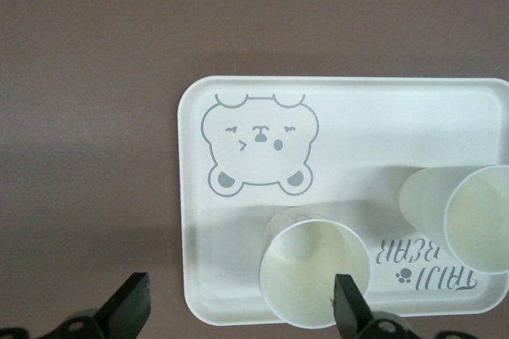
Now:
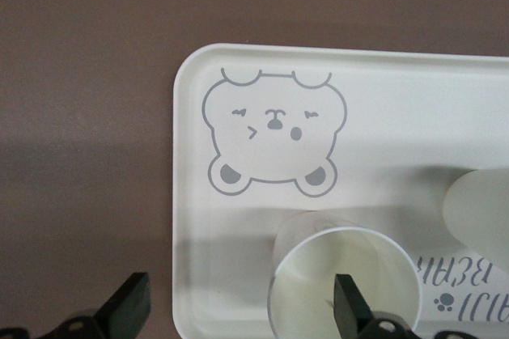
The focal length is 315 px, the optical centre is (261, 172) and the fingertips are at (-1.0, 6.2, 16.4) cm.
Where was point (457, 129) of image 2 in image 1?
[408, 136]
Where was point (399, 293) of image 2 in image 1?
[359, 270]
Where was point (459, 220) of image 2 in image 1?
[410, 209]
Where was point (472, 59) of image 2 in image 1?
[416, 80]
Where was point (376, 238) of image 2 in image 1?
[340, 227]
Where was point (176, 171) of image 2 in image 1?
[182, 179]
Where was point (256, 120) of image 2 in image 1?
[246, 135]
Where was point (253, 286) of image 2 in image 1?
[249, 269]
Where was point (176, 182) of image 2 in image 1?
[182, 188]
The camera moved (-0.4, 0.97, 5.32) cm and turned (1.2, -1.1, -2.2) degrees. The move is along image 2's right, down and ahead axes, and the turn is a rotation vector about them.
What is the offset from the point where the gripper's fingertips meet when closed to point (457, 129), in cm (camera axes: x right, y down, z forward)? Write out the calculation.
In image 1: (408, 136)
Lens distortion: small
Without the rotation = (408, 136) rotated by (-1.2, 1.1, 2.2) degrees = (416, 148)
Shift in x = 416 − 457 = -41 px
Pixels from centre = 416 − 261 = 155 px
Depth = (focal length × move right − pixels from centre × move ahead) / shift = (315 × (-0.4) − 155 × 5.32) / (-41) = (-126 − 824.6) / (-41) = -950.6 / (-41) = 23.2 cm
Right of the camera ≈ 14.6 cm
Down from the camera ≈ -3.2 cm
From the fingertips = (right, down, depth) − fingertips = (14.6, -3.2, 23.2) − (-1.0, 6.2, 16.4) = (15.6, -9.4, 6.8) cm
Between the fingers? no
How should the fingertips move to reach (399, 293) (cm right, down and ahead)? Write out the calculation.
In image 1: (359, 270)
Lens distortion: small
Without the rotation = (359, 270) rotated by (-1.2, 1.1, 2.2) degrees = (362, 282)
Shift in x = 362 − 399 = -37 px
Pixels from centre = 362 − 261 = 101 px
Depth = (focal length × move right − pixels from centre × move ahead) / shift = (315 × (-0.4) − 101 × 5.32) / (-37) = (-126 − 537.32) / (-37) = -663.32 / (-37) = 17.9 cm
Right of the camera = (x − centre x) × depth / focal length = (399 − 261) × 17.9 / 315 = 7.8 cm
Down from the camera = (y − centre y) × depth / focal length = (293 − 172) × 17.9 / 315 = 6.9 cm
From the fingertips = (right, down, depth) − fingertips = (7.8, 6.9, 17.9) − (-1.0, 6.2, 16.4) = (8.8, 0.7, 1.5) cm
Between the fingers? no
